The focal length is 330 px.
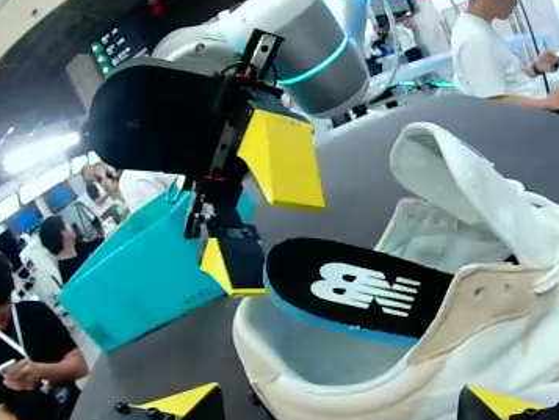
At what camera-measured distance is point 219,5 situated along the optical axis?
513.9 centimetres

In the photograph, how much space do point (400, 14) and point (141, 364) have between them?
19.456 feet

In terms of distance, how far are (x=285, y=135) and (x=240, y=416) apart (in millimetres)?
241

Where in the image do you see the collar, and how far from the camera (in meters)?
(472, 286), 0.106 meters

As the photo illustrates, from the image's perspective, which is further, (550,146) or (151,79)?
(550,146)

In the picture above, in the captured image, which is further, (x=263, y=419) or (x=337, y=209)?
(x=337, y=209)

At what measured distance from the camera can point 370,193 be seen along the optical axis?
1.668ft

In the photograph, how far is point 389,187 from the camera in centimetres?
49.5

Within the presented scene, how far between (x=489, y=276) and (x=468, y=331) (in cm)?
2.4

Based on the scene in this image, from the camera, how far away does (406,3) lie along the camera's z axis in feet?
14.86

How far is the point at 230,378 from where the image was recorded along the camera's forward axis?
0.30 meters

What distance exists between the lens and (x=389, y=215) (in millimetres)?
416

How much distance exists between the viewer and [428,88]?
14.130 feet

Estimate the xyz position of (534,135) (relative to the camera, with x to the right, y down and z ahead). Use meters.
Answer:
(0.395, -0.140, 0.407)

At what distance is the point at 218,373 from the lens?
312mm

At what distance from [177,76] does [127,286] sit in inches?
14.81

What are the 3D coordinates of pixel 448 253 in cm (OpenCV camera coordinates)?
(9.4, 2.2, 16.6)

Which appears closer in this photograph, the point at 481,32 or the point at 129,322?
the point at 129,322
